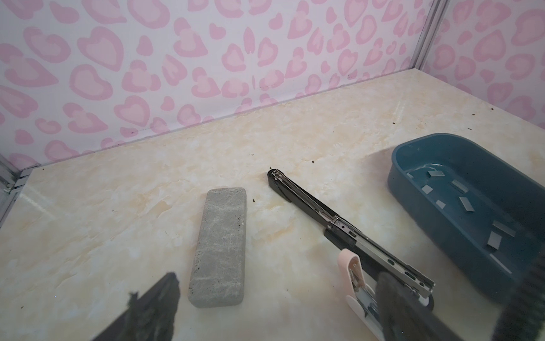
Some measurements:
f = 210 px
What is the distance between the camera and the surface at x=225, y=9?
Roughly 45.6 cm from the viewpoint.
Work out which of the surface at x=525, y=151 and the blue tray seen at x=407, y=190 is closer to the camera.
The blue tray seen at x=407, y=190 is nearer.
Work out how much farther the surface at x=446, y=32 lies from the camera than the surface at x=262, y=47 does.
Something like 11.3 cm.
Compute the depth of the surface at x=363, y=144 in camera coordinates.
Estimated at 47.4 cm.
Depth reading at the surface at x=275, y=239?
Maybe 34.1 cm.
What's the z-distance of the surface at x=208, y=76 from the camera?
Maybe 52.7 cm.
